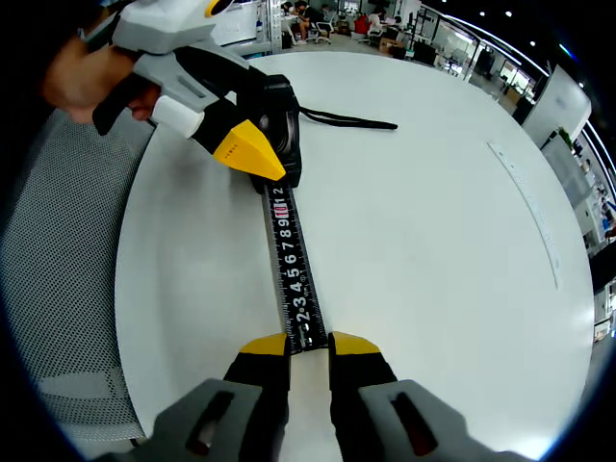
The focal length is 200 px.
what depth is the blade at pixel x=291, y=254 at
(a) 22.7 centimeters
(b) 8.0 centimeters
(c) 13.5 centimeters
c
I want to know how far the case at pixel x=281, y=115 is from the camera.
(a) 21.3 centimeters
(b) 12.5 centimeters
b
What depth would a depth sensor at the camera report for pixel x=280, y=166?
(a) 6.2 centimeters
(b) 12.9 centimeters
b
So which is further, pixel x=238, y=312 or pixel x=187, y=100?
(a) pixel x=238, y=312
(b) pixel x=187, y=100
a
What's the distance to pixel x=198, y=349 from the camera position?
(a) 33.6 centimeters
(b) 19.7 centimeters
(c) 11.5 centimeters
(d) 57.4 centimeters
c
Judging by depth only, is pixel x=432, y=149 nearer to the viewer than pixel x=256, y=296?
(a) No
(b) Yes
a
What's the depth of pixel x=395, y=306 in this frame?
(a) 22.4 centimeters
(b) 13.3 centimeters
b
